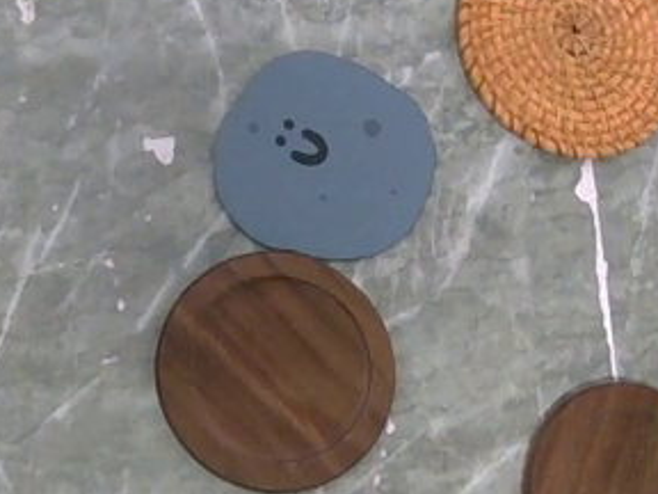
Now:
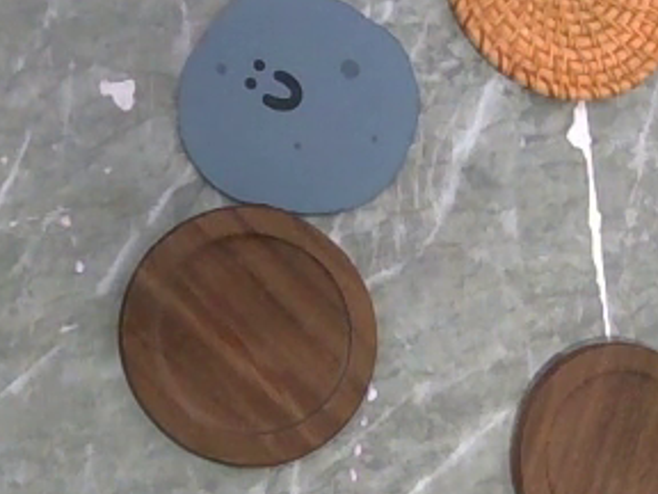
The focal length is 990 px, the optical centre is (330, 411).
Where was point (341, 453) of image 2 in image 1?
[361, 482]
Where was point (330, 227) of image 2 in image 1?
[352, 272]
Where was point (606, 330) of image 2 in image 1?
[613, 371]
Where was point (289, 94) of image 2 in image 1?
[315, 151]
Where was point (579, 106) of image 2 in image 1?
[585, 163]
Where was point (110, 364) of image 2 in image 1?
[147, 394]
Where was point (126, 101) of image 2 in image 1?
[167, 156]
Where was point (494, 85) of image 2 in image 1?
[506, 144]
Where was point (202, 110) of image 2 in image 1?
[235, 165]
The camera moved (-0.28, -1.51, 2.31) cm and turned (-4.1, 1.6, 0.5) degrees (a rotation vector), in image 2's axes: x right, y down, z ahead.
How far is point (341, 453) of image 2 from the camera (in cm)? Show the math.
In image 1: (361, 482)
Lens distortion: small
Corrected for the turn = (361, 482) rotated by (4.1, -1.6, -0.5) degrees = (334, 411)
Shift in y = 411 - 453 = -42 px
Pixels from centre = 411 - 411 = 0 px
Depth = (focal length * move down - pixels from centre * move ahead) / shift = (990 * (-1.51) - 0 * 2.31) / (-42) = (-1494.9 - 0) / (-42) = -1494.9 / (-42) = 35.6 cm
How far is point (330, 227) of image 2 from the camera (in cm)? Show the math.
In image 1: (352, 272)
Lens distortion: small
Corrected for the turn = (352, 272) rotated by (4.1, -1.6, -0.5) degrees = (323, 199)
Shift in y = 199 - 227 = -28 px
Pixels from centre = 199 - 411 = -212 px
Depth = (focal length * move down - pixels from centre * move ahead) / shift = (990 * (-1.51) - (-212) * 2.31) / (-28) = (-1494.9 - (-489.72)) / (-28) = -1005.18 / (-28) = 35.9 cm
